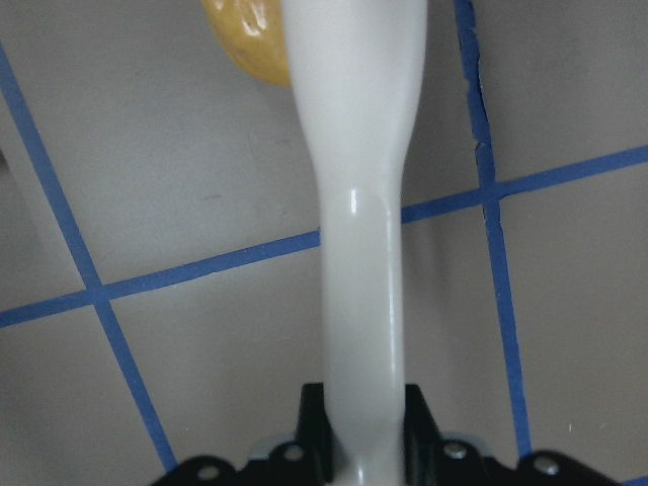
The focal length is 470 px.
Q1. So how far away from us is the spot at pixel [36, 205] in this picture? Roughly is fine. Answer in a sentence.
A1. It's 26 centimeters away.

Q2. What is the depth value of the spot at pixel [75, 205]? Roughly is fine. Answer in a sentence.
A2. The camera is 26 centimeters from the spot at pixel [75, 205].

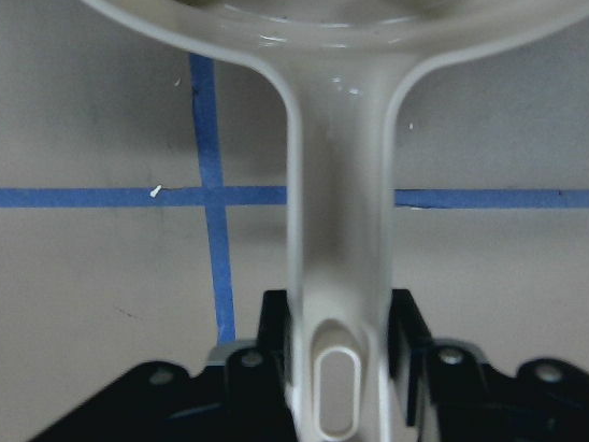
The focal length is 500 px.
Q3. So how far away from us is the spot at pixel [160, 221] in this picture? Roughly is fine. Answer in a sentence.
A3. It's 25 centimeters away.

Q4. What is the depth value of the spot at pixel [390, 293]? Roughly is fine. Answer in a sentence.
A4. The camera is 15 centimeters from the spot at pixel [390, 293].

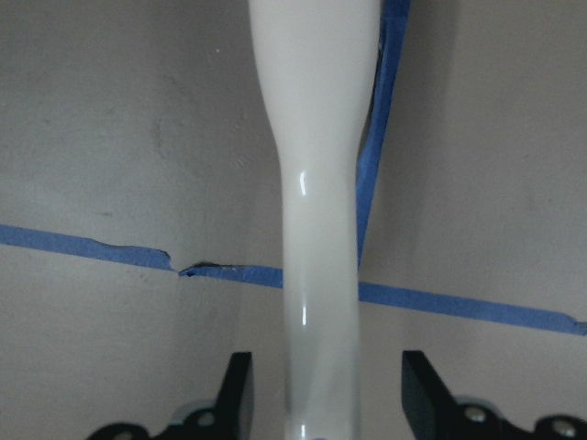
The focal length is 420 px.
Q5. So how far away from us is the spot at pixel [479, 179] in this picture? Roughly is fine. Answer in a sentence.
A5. It's 18 centimeters away.

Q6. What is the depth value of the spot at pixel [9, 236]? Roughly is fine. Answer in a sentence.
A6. The camera is 20 centimeters from the spot at pixel [9, 236].

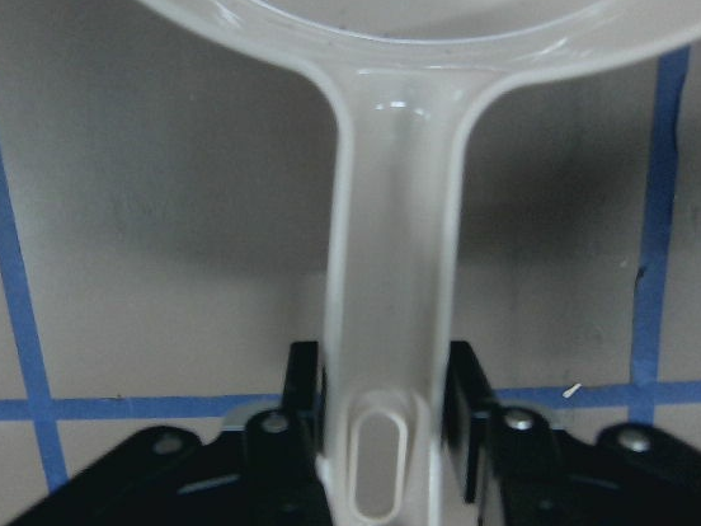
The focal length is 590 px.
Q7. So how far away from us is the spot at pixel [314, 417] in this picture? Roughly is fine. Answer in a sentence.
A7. It's 12 centimeters away.

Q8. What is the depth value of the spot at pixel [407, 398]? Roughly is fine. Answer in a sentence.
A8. The camera is 15 centimeters from the spot at pixel [407, 398].

